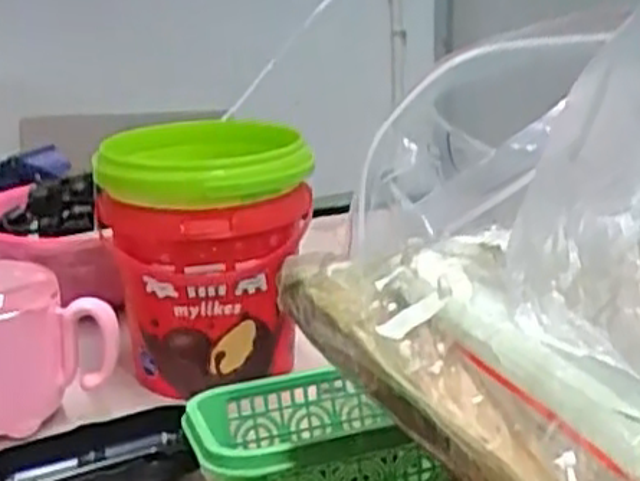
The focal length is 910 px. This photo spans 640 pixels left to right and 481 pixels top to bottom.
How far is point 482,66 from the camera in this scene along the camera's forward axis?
0.568 metres

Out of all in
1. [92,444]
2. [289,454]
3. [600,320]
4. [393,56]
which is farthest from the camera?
[393,56]

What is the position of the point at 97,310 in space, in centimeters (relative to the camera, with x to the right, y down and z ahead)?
(-13.0, 4.1, 52.8)

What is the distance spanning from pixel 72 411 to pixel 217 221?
0.171m

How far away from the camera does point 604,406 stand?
0.755 feet

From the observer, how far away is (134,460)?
0.496 m

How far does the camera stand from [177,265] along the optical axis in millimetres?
535

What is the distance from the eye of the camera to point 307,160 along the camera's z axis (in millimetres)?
559

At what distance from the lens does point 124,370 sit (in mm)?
623

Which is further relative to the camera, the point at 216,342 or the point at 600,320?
the point at 216,342

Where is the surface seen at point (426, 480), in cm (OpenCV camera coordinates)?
(4.9, 11.1, 42.4)

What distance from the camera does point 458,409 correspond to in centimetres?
26.6

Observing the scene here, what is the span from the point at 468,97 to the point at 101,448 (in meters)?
0.310

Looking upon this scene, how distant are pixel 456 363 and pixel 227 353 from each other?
0.930ft

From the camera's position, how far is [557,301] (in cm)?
26.4

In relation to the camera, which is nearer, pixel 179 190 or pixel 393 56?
pixel 179 190

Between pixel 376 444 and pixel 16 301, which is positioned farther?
pixel 16 301

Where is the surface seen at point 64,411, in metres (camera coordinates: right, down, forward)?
(-0.162, 0.108, 0.571)

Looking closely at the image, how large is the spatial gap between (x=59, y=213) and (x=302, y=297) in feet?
1.222

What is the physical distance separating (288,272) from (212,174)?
0.135 meters

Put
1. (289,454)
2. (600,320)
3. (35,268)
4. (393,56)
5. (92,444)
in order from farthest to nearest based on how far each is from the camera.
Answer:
(393,56)
(35,268)
(92,444)
(289,454)
(600,320)

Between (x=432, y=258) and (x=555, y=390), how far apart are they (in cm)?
10.7

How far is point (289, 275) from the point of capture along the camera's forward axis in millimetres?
392
